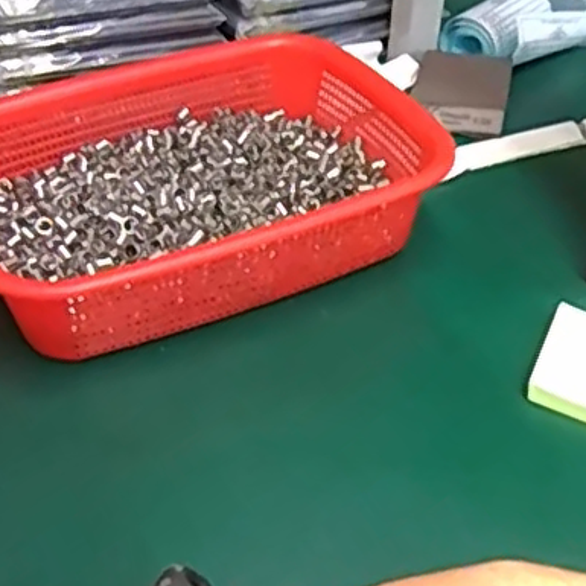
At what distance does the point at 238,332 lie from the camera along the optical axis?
1.599 feet

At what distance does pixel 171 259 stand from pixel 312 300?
10.8 centimetres

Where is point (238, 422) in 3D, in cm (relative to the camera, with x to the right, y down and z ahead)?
(-2.9, 6.6, 45.3)

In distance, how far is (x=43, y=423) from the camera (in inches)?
17.51

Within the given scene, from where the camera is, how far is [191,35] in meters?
0.662

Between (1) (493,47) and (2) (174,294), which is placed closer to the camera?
(2) (174,294)

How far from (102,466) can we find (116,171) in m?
0.196

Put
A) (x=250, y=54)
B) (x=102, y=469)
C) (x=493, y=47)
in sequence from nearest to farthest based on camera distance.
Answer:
(x=102, y=469)
(x=250, y=54)
(x=493, y=47)

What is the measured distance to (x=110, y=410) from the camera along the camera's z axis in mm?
452

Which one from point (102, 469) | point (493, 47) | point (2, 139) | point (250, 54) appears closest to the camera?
point (102, 469)

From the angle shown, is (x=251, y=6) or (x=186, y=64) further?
(x=251, y=6)

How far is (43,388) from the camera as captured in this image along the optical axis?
1.501 feet

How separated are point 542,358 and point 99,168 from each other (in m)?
0.290

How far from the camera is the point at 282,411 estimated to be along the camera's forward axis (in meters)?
0.457

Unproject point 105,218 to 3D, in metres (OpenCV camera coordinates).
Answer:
(-0.108, -0.043, 0.482)

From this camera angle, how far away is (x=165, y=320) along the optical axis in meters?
0.469

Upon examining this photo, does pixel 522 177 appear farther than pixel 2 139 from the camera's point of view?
Yes

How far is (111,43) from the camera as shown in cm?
64.1

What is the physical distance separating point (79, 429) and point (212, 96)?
0.277m

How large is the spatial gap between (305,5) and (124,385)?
0.375 m

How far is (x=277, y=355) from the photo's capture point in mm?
477

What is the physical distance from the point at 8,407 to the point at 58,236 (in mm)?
100

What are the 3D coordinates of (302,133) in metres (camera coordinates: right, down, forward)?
(0.006, -0.112, 0.596)
